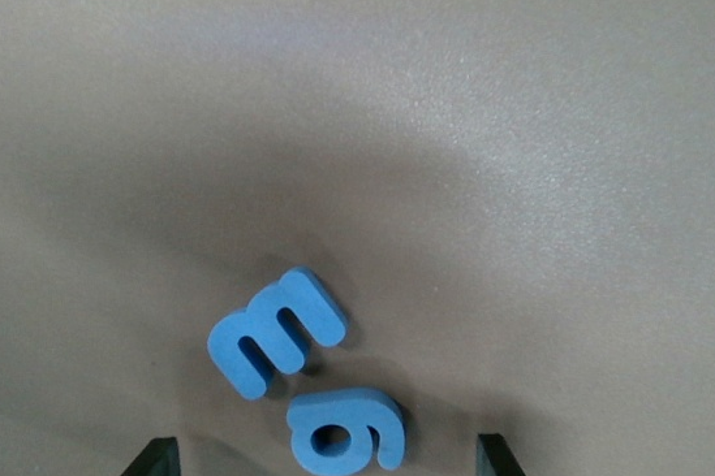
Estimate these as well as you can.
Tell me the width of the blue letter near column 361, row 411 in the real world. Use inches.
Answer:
I'd say 1.3 in.
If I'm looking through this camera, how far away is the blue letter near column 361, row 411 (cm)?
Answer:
Depth: 14.2 cm.
